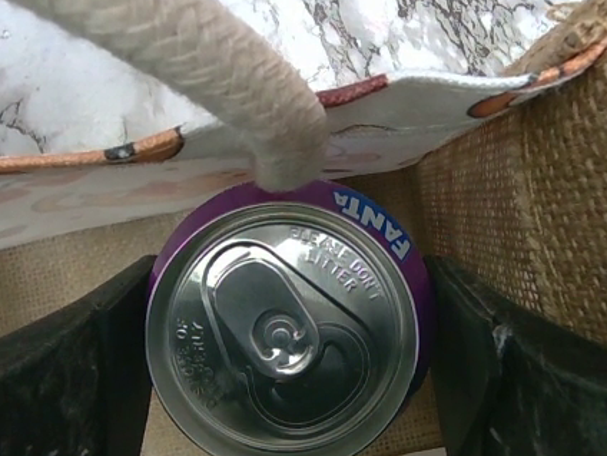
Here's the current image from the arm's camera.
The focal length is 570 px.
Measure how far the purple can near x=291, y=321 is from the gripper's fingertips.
40 mm.
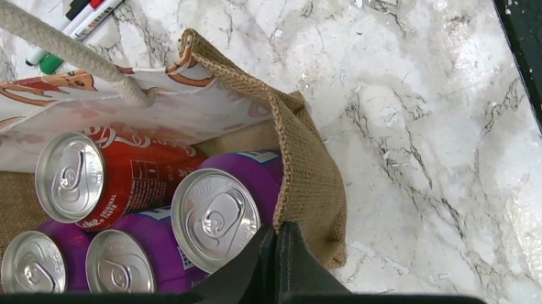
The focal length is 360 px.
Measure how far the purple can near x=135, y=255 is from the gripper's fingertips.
92 mm.
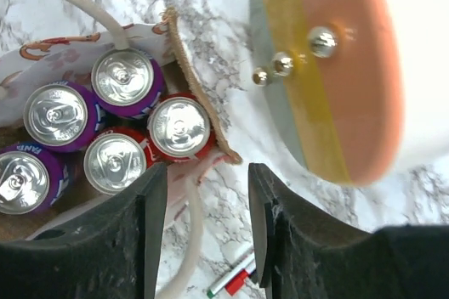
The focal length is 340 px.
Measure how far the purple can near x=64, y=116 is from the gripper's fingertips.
193 mm.
